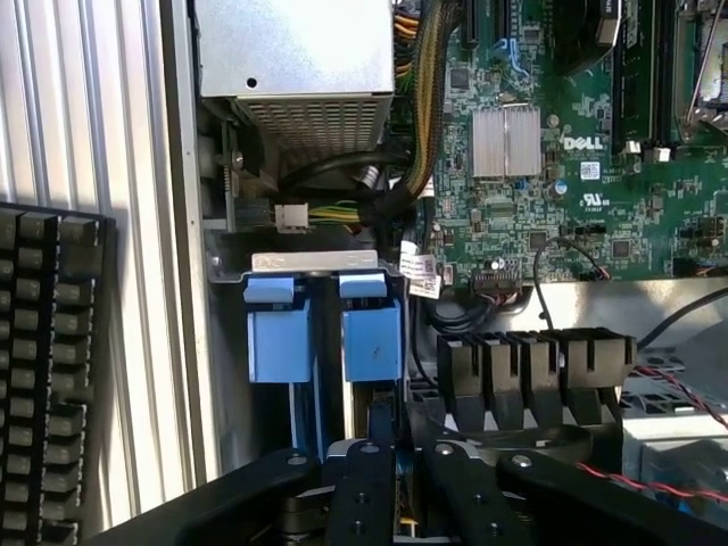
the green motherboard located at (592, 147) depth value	0.296 m
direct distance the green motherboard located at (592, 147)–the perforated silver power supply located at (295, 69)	0.233 m
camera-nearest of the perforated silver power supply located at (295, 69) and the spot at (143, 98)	the perforated silver power supply located at (295, 69)
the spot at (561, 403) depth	0.233 m
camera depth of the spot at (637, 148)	0.279 m
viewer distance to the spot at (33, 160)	0.302 m
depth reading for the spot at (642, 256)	0.305 m
